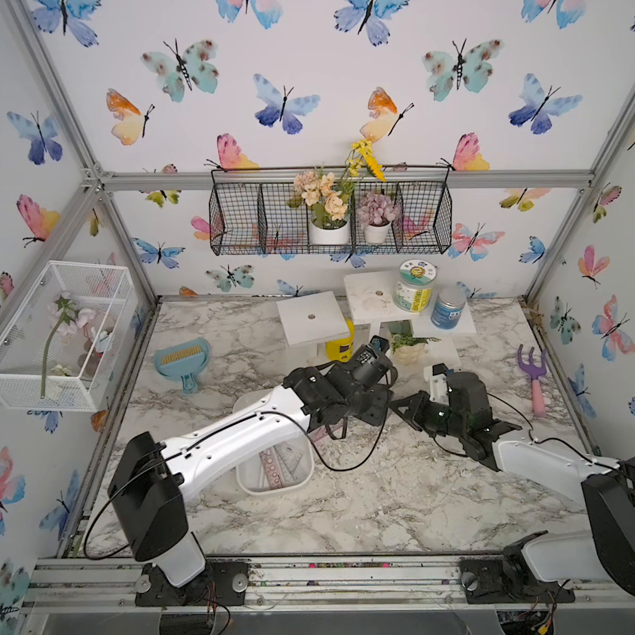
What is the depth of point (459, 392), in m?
0.711
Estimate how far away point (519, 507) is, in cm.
84.8
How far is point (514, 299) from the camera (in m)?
1.242
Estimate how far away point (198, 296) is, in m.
1.279
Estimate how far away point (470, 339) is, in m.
1.142
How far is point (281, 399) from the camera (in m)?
0.523
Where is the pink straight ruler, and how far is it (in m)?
(272, 463), 0.904 m
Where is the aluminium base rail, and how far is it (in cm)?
(346, 583), 76.3 cm
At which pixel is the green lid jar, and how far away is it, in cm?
(413, 290), 84.1 cm
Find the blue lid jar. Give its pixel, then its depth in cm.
(446, 313), 90.4 cm
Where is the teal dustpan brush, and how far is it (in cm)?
(181, 362), 106.4 cm
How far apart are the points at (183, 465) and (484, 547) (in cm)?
65.9
